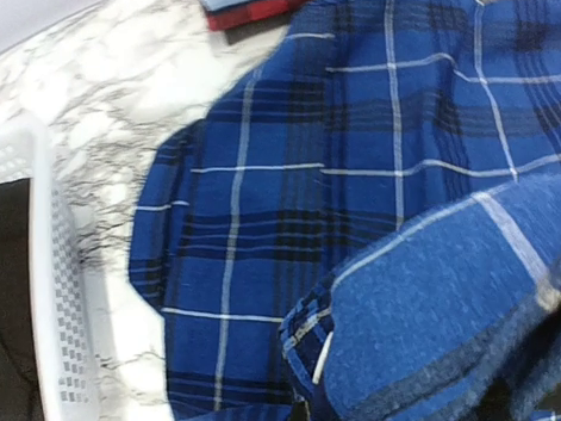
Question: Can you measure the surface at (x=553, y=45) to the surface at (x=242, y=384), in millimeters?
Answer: Roughly 455 millimeters in a straight line.

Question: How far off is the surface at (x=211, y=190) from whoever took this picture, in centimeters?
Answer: The surface at (x=211, y=190) sits about 32.8 centimeters away.

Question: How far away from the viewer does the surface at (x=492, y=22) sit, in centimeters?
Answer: 35.3 centimeters from the camera.

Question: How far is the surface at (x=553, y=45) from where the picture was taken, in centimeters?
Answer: That's 34.7 centimeters.

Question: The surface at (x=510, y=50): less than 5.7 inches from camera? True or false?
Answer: False

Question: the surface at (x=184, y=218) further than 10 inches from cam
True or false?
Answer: True

